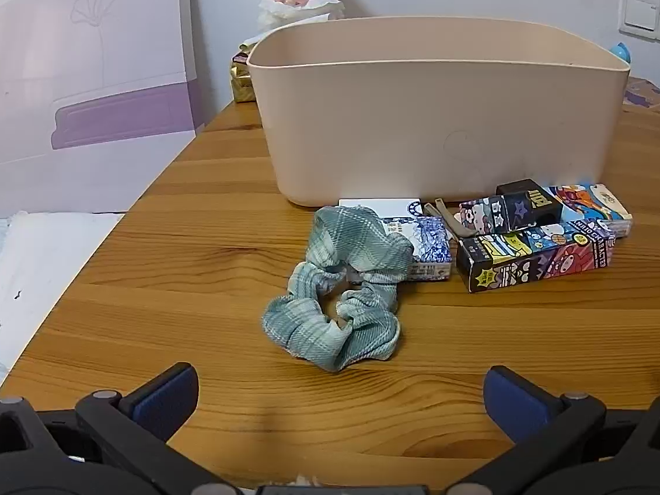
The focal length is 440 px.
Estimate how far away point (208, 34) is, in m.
0.71
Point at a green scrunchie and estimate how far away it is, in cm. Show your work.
Location: (346, 237)
Opposite edges: (312, 362), (382, 227)
Span in the image = √((382 − 312)² + (362 − 227)²) = 152 px
Actual span ≈ 7.7 cm
Depth = focal length × actual span / span in the image = 440 × 7.7 / 152 = 22.3 cm
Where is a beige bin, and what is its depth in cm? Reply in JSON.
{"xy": [428, 107], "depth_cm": 26.0}
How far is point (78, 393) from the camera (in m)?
0.21
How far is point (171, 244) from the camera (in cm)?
31.8
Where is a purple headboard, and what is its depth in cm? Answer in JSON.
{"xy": [65, 100], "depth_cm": 71.9}
